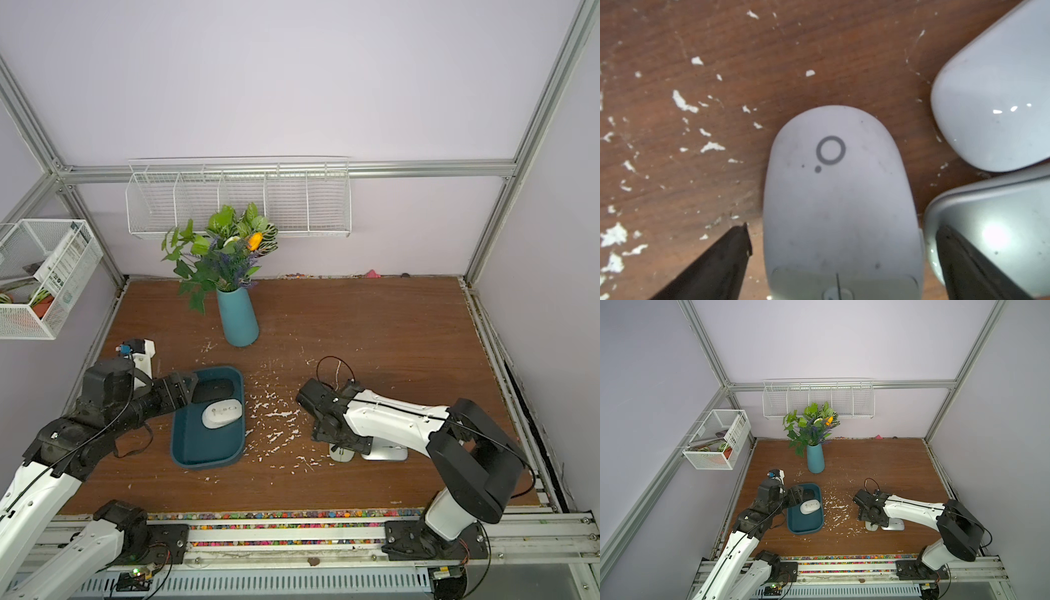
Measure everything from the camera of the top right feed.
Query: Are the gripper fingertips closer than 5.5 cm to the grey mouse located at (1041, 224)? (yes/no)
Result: No
